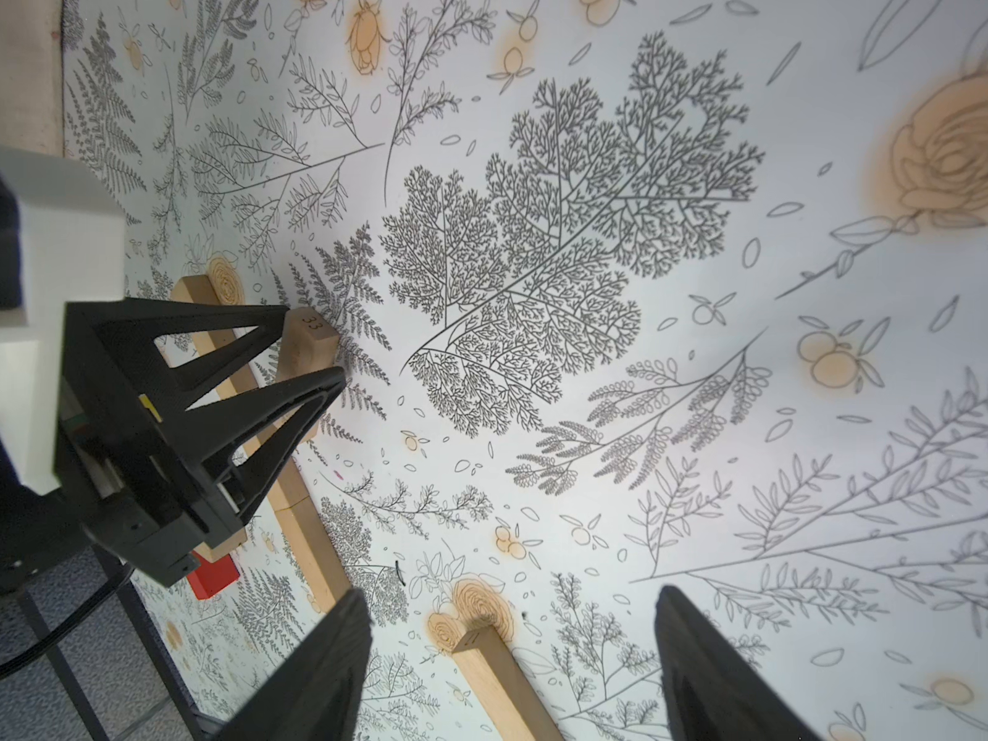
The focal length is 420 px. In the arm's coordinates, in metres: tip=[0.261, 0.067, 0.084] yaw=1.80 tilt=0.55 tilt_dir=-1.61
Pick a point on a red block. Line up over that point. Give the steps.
Red block: at (212, 574)
Where the gripper would land: (613, 456)
Gap right in the image ≈ -0.346 m
Gap up in the image ≈ -0.204 m
Image right, in the arm's axes = (cos(yaw), sin(yaw)) = (cos(1.80), sin(1.80)) = (-0.227, 0.974)
Image up, in the arm's axes = (-sin(yaw), cos(yaw)) = (-0.974, -0.227)
Move = gap right × image right + gap up × image up = -0.346 × (-0.227, 0.974) + (-0.204) × (-0.974, -0.227) = (0.277, -0.291) m
Target = tip + move = (0.261, 0.067) + (0.277, -0.291) = (0.538, -0.224) m
Length of the move = √(0.277² + (-0.291)²) = 0.402 m
Lined up to begin with (within 0.02 m)? 0.402 ≥ 0.02, so no
